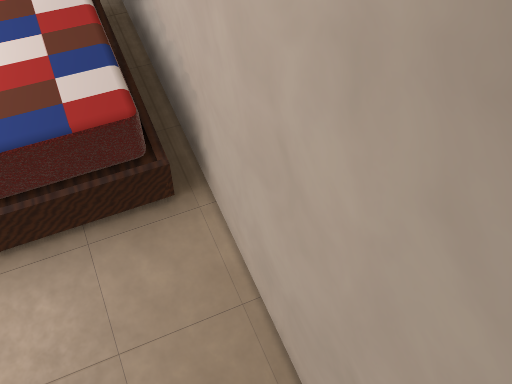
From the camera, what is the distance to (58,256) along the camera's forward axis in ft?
7.76

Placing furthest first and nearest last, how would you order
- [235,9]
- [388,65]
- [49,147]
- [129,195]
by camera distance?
[129,195] → [49,147] → [235,9] → [388,65]

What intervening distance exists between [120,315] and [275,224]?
38.91 inches

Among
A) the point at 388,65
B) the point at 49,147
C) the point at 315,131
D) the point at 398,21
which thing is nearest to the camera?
the point at 398,21

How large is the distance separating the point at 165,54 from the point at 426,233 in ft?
6.99

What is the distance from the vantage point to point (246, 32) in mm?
1363

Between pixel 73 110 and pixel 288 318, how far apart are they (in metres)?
1.30

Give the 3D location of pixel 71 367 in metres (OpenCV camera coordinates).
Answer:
(-0.809, 0.769, 2.073)

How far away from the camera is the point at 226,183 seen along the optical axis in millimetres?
2227

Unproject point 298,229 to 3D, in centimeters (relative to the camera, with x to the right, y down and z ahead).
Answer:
(13.3, 11.8, 148.3)

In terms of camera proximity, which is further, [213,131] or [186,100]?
[186,100]

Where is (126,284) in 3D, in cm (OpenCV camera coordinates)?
(-63.0, 45.0, 230.2)

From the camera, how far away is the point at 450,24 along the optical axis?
641 millimetres

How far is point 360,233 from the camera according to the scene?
1091 mm

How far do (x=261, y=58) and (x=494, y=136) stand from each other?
80.8 cm

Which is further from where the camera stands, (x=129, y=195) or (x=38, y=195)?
(x=129, y=195)

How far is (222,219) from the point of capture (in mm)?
2537

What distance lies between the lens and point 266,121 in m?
1.44

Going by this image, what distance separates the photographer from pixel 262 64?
1.33 meters

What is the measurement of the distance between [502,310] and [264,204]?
1.09 m

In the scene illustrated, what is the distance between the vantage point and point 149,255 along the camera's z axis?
2.40 meters

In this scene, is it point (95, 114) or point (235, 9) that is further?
point (95, 114)

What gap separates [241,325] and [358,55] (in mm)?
1628
